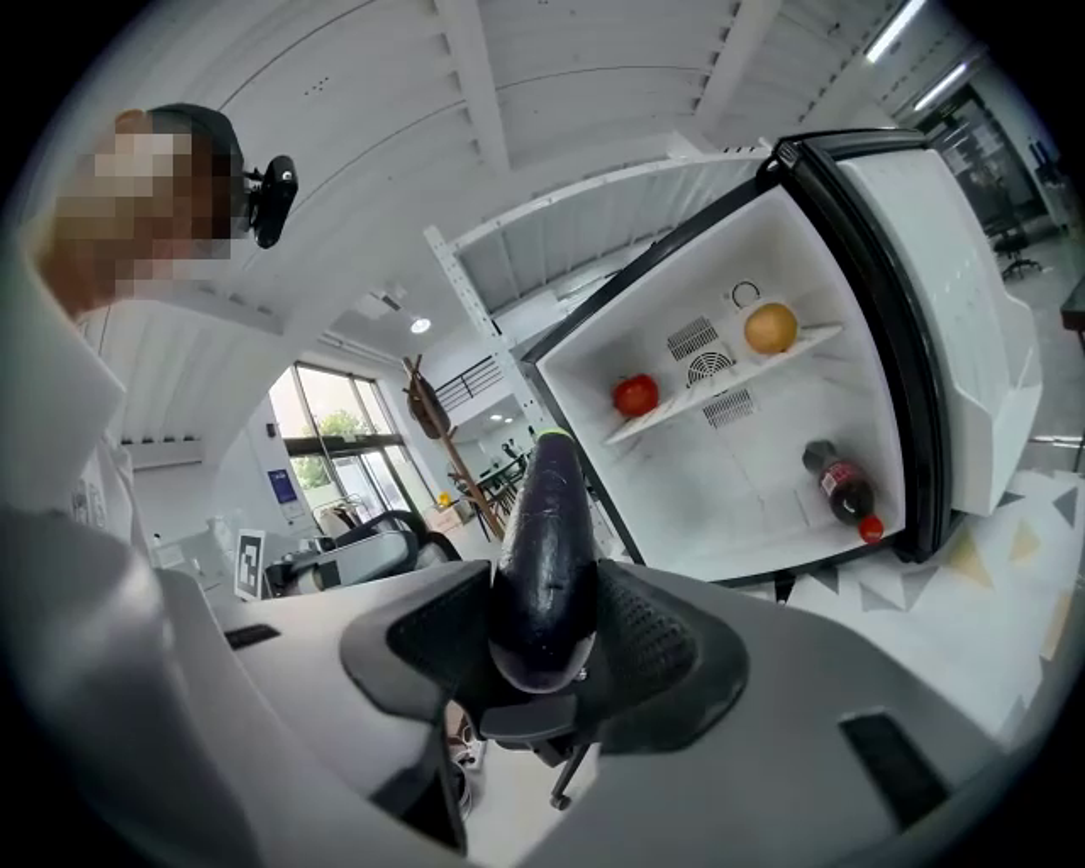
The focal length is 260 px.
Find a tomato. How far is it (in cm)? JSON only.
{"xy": [636, 397], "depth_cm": 43.5}
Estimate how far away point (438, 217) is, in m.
1.300
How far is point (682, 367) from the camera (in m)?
0.432
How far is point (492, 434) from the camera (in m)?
5.970
